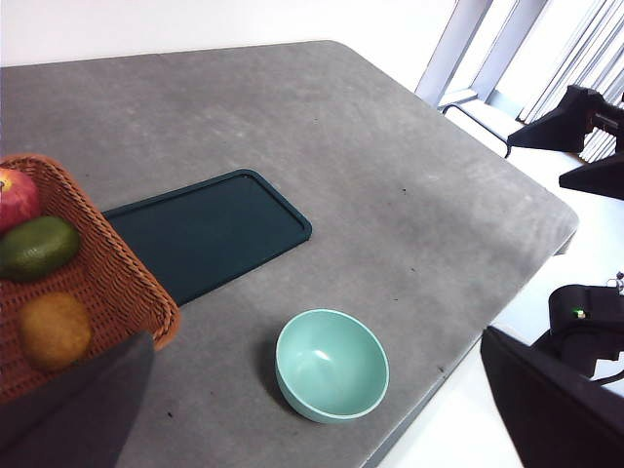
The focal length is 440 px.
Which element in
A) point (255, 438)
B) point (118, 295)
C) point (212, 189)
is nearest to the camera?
point (255, 438)

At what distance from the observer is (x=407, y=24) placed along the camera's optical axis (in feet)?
4.932

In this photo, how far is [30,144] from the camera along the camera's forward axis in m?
0.599

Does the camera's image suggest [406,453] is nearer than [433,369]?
Yes

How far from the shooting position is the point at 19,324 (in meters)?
0.380

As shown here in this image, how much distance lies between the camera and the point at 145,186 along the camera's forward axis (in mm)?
610

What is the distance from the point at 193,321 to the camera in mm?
489

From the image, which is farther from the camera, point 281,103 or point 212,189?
point 281,103

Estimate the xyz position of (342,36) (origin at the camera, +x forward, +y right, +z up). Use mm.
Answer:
(1281, 67, 571)

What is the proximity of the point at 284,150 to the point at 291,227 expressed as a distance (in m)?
0.195

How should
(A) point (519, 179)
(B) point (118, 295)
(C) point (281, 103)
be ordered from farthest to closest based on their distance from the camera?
(A) point (519, 179) > (C) point (281, 103) > (B) point (118, 295)

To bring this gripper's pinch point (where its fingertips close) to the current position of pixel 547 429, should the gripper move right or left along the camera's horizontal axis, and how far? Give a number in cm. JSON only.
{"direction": "right", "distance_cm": 4.7}

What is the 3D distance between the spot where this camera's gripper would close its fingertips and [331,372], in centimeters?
38.3

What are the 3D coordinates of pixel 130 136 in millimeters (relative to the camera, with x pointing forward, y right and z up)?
(674, -287, 150)

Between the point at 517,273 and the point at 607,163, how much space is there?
445mm

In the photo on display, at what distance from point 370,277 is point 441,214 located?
0.786 ft

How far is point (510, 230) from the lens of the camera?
2.668ft

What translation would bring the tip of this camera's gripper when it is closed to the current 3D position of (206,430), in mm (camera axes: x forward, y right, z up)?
(291, -106, -153)

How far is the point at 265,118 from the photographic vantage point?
0.828 m

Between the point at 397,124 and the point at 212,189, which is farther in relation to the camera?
the point at 397,124

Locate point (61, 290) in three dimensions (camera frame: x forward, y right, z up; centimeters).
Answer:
(45.7, -26.4, -5.7)

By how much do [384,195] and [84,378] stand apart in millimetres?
702

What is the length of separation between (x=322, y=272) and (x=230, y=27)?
0.651 m

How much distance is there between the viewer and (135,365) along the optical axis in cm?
11.2

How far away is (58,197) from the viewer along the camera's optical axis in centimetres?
49.5

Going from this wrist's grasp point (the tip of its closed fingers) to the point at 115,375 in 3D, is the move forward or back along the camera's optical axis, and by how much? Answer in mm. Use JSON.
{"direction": "back", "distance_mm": 20}

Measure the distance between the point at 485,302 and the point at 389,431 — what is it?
0.273 metres
